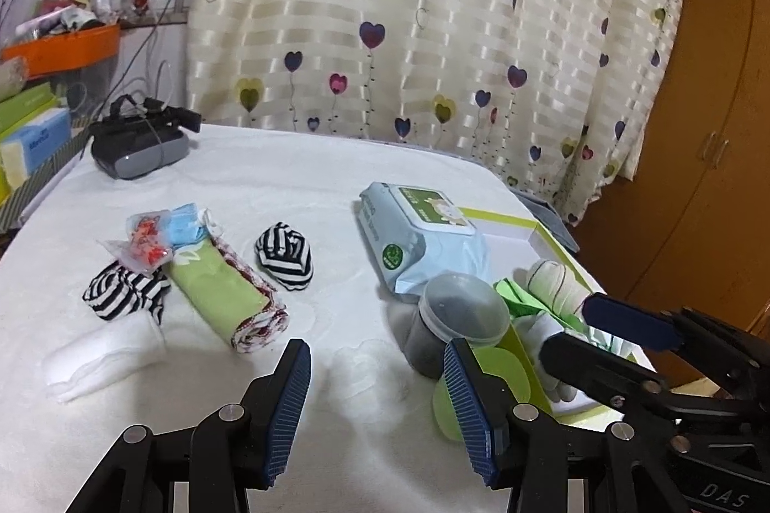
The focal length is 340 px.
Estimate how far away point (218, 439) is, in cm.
6.5
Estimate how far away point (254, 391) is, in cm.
8.6
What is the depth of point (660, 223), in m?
0.777
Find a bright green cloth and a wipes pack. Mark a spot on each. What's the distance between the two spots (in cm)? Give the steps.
Bright green cloth: at (221, 295), depth ≈ 21.9 cm
Wipes pack: at (418, 235), depth ≈ 28.5 cm
Gap in the image plane ≈ 15.0 cm
Depth gap = 28.5 - 21.9 = 6.6 cm
Distance = sqrt(gap in the image plane^2 + depth gap^2) = sqrt(15.0^2 + 6.6^2) = 16.4 cm
